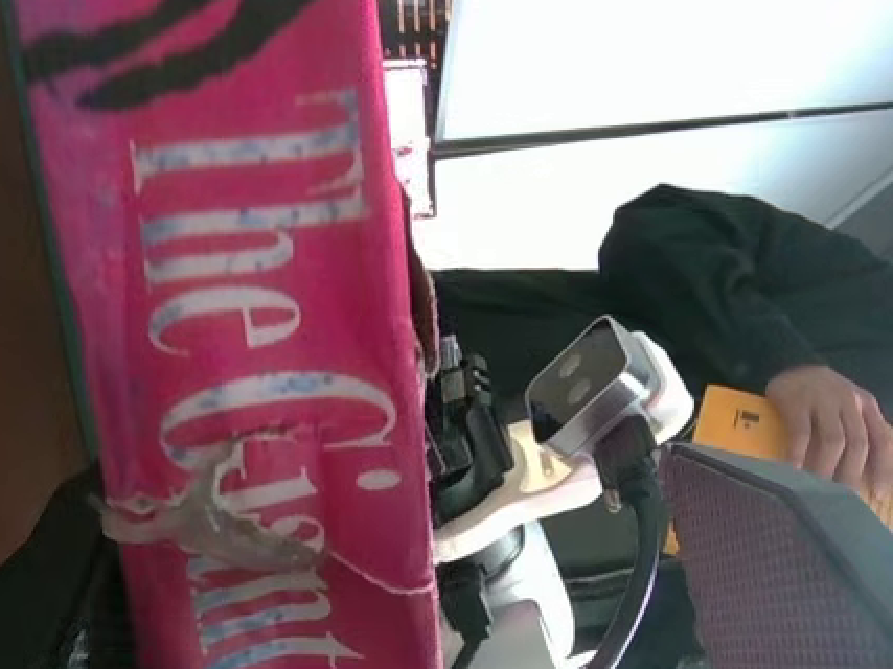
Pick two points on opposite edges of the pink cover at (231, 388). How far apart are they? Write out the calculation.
Actual span ≈ 2.6 cm
Opposite edges: (95, 410), (415, 360)
Span in the image = √((415 − 95)² + (410 − 360)²) = 324 px
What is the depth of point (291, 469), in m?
0.065
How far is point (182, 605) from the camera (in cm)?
6.6
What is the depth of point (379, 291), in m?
0.062
